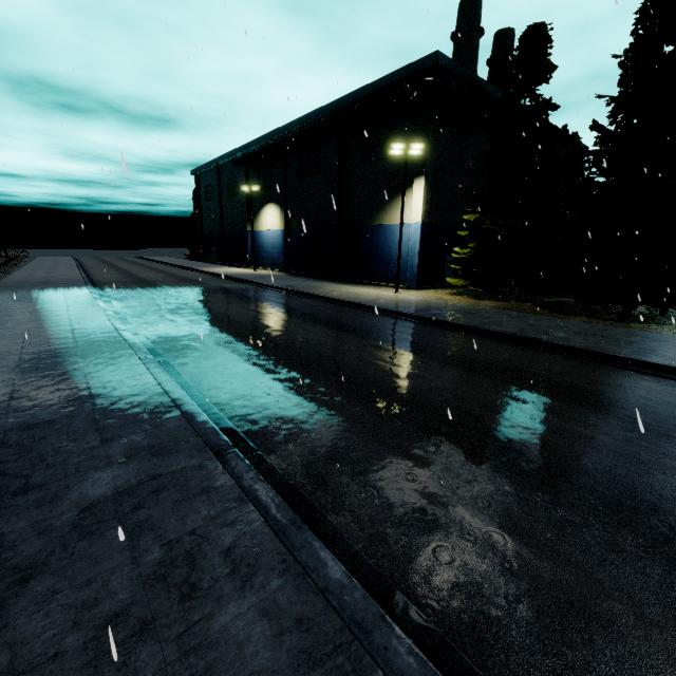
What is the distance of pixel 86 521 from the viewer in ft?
12.7

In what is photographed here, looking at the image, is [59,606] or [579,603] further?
[579,603]

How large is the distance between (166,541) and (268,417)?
328 centimetres

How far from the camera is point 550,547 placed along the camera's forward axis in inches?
157

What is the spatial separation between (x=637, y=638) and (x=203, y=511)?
4.48m

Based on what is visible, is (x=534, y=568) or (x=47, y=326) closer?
(x=534, y=568)

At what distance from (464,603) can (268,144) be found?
1722 inches

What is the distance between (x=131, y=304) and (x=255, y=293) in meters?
7.99

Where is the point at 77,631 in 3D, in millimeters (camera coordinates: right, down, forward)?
(-2144, 2414, 2783)

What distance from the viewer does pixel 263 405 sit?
7375mm

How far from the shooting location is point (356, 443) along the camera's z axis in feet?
19.7

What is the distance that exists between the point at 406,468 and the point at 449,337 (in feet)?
29.3

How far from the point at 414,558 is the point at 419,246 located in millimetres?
25162

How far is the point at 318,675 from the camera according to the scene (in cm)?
253

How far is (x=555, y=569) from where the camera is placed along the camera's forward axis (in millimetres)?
3703

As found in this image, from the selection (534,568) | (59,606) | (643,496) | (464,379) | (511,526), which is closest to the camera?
(59,606)

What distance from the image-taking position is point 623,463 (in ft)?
18.4

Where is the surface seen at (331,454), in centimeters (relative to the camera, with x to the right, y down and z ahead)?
(-12, 196, 567)

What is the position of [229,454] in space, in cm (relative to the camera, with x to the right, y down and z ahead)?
(-164, 177, 512)

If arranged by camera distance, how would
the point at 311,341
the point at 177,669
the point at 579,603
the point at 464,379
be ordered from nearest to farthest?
the point at 177,669
the point at 579,603
the point at 464,379
the point at 311,341

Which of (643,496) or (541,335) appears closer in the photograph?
(643,496)

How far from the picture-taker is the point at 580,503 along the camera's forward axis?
469cm

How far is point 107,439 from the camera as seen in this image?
18.0 ft
